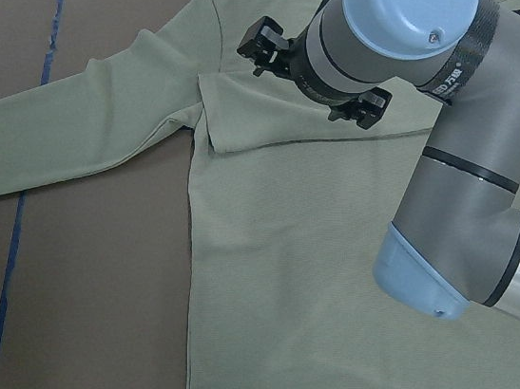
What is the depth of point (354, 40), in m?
0.446
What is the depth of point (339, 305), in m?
0.812
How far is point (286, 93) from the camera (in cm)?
91.4
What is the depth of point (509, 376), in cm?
78.6
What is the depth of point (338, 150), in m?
0.884
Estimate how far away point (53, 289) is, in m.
0.818
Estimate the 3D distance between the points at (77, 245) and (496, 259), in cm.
58.2
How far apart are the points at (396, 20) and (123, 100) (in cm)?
61.7
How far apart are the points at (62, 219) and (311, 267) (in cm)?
32.6
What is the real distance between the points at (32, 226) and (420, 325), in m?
0.506
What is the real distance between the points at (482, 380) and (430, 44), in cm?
49.4
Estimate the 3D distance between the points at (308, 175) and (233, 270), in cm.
15.8
